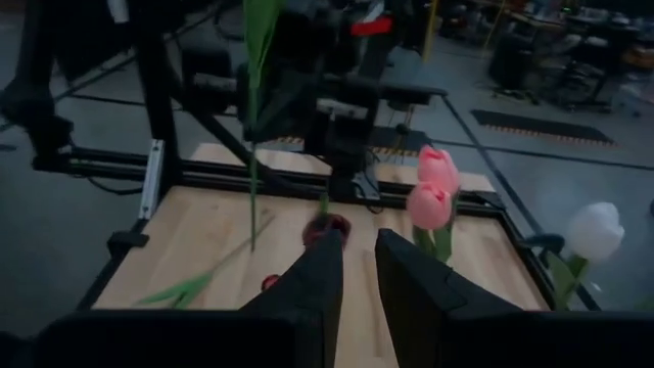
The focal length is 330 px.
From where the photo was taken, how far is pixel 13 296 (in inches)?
50.64

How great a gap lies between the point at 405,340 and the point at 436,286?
1.9cm

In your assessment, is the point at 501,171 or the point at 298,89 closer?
the point at 298,89

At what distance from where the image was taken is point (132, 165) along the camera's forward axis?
2.327ft

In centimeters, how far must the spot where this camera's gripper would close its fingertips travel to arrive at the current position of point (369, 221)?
57.4

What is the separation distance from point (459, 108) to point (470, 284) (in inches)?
149.43

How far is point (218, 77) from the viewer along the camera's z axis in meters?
0.303

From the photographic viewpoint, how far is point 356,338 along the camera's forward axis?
46.9 cm

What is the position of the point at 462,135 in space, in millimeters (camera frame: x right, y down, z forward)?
(1210, -453, 3002)

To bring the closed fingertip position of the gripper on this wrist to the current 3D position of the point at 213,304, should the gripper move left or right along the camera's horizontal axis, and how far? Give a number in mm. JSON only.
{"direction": "left", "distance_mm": 183}

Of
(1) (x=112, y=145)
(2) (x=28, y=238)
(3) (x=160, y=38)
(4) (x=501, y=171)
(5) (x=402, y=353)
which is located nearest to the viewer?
(5) (x=402, y=353)

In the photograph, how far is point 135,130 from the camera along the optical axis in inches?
91.60

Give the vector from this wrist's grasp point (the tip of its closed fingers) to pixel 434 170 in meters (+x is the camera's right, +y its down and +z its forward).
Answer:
(0.070, -0.030, 0.142)

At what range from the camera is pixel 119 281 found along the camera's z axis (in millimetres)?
492

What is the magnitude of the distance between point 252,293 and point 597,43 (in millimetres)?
4859

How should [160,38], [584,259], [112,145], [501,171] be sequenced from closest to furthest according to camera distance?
[584,259] < [160,38] < [112,145] < [501,171]

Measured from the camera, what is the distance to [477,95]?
12.822ft

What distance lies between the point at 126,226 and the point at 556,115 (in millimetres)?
4386

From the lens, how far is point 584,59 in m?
3.863

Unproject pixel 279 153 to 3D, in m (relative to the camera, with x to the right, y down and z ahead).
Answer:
(-0.126, -0.078, 0.823)

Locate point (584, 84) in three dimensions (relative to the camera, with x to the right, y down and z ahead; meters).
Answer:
(3.103, -1.231, 3.978)

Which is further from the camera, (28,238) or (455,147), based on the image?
(455,147)

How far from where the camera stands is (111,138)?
7.239 feet

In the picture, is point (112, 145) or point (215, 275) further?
point (112, 145)

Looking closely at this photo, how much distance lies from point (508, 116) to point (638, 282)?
2.172 meters

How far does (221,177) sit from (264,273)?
0.267 m

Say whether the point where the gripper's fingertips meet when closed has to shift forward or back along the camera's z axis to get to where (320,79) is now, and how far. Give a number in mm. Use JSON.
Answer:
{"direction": "forward", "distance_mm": 200}
